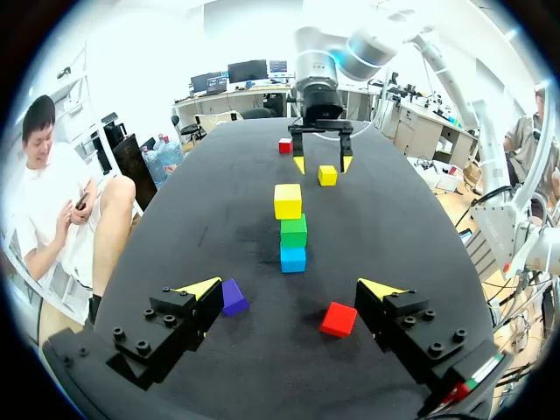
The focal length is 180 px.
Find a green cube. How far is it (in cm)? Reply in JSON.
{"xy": [292, 229], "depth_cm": 21.1}
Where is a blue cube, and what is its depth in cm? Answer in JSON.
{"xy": [292, 257], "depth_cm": 21.7}
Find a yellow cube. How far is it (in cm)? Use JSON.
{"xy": [286, 192], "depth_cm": 21.3}
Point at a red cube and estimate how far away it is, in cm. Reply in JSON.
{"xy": [339, 319], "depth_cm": 16.3}
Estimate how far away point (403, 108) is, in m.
1.540
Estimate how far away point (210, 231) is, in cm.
28.8
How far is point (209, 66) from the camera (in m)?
2.093
